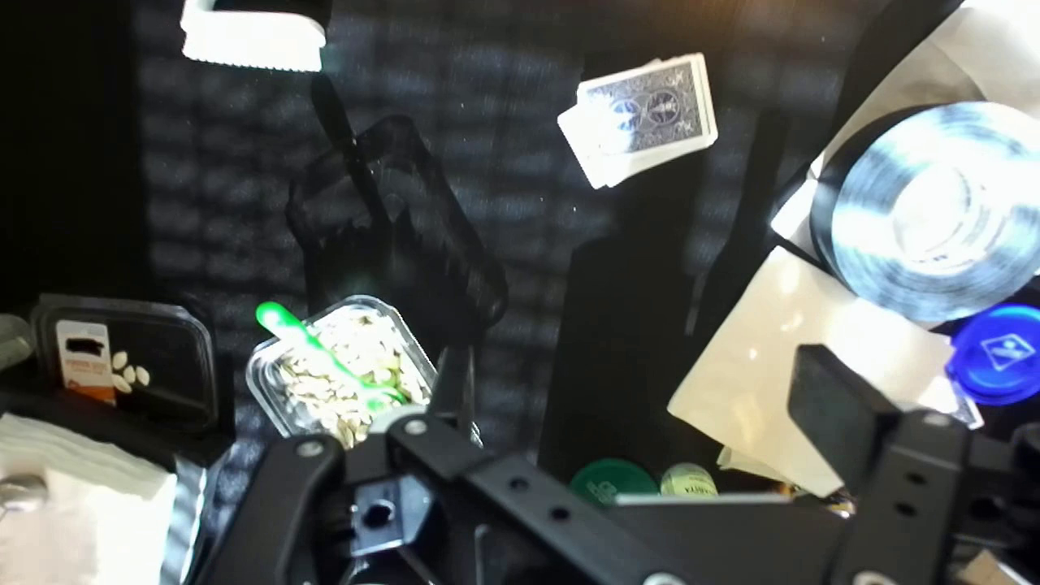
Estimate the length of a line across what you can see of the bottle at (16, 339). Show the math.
Real size ≈ 4.4 cm
Endpoints: (16, 316), (16, 363)
Size in the image = 363 − 316 = 47 px
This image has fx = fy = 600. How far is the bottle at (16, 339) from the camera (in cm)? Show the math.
Depth = focal length × real size ÷ size in the image = 600 × 4.4 ÷ 47 = 56.2 cm
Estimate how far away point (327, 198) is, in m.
0.500
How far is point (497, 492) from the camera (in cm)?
8.9
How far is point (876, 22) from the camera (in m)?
0.420
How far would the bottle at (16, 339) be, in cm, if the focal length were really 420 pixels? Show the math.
Depth = focal length × real size ÷ size in the image = 420 × 4.4 ÷ 47 = 39.3 cm
